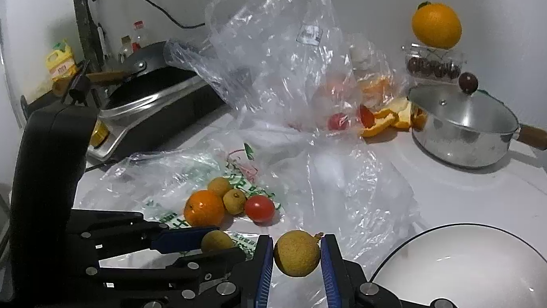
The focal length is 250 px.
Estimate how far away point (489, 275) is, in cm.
14.3
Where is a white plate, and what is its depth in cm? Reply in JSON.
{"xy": [430, 264], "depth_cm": 16.1}
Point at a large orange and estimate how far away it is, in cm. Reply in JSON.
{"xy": [204, 208], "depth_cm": 21.4}
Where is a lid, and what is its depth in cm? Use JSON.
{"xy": [479, 112], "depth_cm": 27.8}
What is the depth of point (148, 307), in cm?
6.3
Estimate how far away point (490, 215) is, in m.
0.201
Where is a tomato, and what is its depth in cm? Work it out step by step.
Pixel: (260, 208)
Edge pixels: (244, 209), (274, 209)
Apparent size = 274 - 244 = 30 px
True size ~ 2.8 cm
Distance from the camera = focal length * true size / apparent size = 250 * 2.8 / 30 = 23.3 cm
